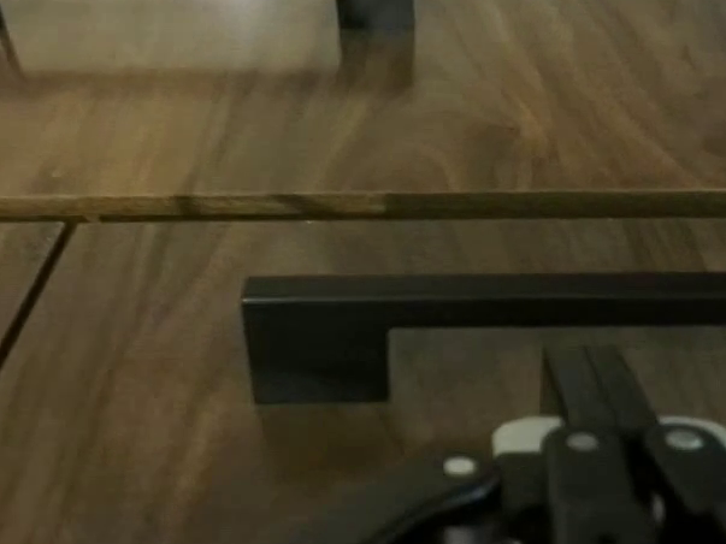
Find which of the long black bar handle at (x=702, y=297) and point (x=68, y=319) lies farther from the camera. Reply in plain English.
The farther one is point (x=68, y=319).
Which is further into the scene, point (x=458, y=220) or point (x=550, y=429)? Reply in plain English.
Probably point (x=458, y=220).
